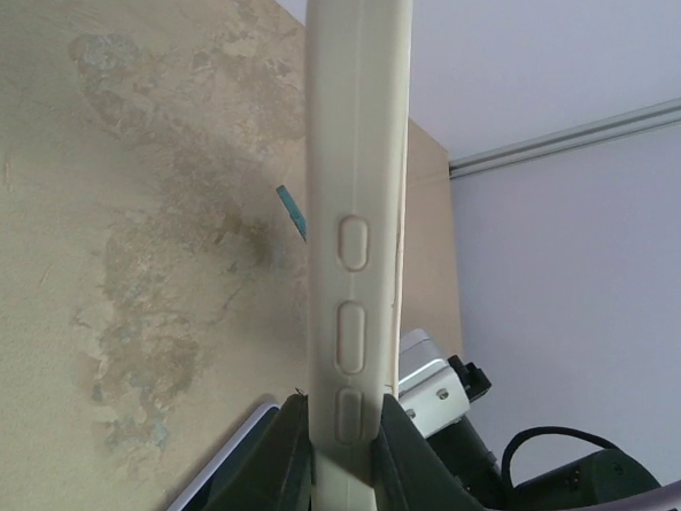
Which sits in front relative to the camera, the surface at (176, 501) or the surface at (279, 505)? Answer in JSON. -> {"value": "surface at (279, 505)"}
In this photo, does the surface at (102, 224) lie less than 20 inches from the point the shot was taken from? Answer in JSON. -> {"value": true}
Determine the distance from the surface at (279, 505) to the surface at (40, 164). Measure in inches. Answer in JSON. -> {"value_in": 11.5}
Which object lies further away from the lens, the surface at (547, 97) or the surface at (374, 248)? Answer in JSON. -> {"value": "surface at (547, 97)"}
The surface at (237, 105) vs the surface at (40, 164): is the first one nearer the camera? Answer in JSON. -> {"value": false}
